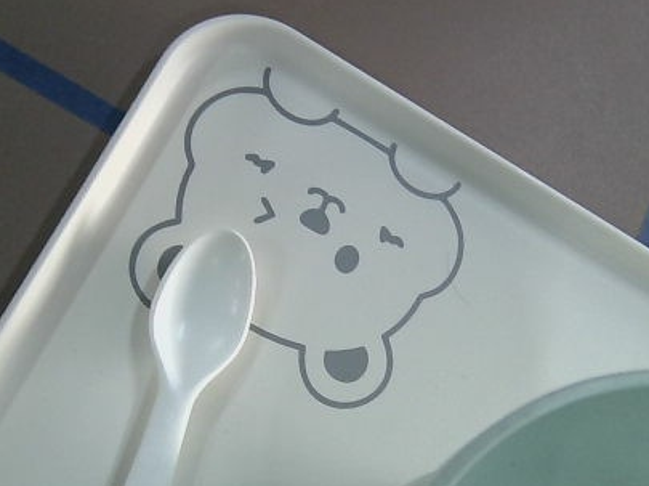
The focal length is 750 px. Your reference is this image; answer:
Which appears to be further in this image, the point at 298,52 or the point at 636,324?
the point at 636,324

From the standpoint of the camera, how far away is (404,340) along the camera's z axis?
0.273 metres

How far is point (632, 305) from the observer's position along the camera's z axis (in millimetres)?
301

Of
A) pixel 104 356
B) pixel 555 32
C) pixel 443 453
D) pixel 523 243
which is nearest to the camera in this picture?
pixel 104 356

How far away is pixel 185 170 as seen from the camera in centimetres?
26.3

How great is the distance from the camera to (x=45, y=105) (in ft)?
0.841

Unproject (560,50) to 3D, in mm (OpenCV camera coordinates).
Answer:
(96, -78, 313)

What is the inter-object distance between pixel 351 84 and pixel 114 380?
137 mm

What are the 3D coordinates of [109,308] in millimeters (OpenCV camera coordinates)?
(-72, 22, 247)

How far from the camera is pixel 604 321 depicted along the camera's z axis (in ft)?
0.973

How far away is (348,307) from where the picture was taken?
0.270 m

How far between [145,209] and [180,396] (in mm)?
66

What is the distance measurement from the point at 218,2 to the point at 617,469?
20.5 centimetres

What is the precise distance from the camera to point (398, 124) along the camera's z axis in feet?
0.939

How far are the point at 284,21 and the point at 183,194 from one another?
0.077 meters

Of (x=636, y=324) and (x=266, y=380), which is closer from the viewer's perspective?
(x=266, y=380)

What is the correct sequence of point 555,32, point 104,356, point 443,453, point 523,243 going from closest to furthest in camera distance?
point 104,356 → point 443,453 → point 523,243 → point 555,32

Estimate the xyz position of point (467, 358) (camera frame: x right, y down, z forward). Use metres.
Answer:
(0.053, 0.043, 0.279)

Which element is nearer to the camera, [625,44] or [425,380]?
[425,380]

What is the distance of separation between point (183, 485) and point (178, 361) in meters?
0.042

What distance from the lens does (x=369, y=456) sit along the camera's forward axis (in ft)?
0.860

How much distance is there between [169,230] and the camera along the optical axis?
25.7 cm

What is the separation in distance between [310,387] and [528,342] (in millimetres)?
88
